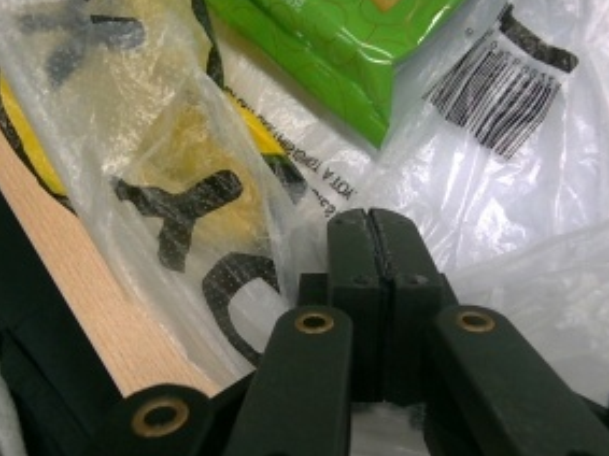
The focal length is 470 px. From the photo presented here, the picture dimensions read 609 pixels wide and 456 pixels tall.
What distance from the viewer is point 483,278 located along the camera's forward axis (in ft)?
0.325

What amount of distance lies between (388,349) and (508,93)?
0.068 metres

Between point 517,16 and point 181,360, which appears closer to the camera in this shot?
point 517,16

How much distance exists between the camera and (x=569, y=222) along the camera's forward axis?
99 millimetres

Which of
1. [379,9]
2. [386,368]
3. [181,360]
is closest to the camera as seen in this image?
[386,368]

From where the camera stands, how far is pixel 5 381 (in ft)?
0.595

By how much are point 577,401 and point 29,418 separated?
192 mm

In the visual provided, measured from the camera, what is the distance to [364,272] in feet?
0.263

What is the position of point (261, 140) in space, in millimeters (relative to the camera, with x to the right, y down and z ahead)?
(-11, -22, 119)

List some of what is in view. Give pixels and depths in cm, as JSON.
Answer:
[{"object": "barcode", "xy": [502, 91], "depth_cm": 10.7}]

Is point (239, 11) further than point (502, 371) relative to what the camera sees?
Yes

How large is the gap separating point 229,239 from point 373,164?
0.043 metres

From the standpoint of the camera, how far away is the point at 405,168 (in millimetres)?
116

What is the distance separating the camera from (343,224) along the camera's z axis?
0.095 m

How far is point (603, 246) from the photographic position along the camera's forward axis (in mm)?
97

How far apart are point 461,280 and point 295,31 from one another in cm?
7.2

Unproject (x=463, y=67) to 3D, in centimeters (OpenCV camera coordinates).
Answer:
(3.8, -3.8, 10.9)

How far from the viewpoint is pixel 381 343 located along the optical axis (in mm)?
80
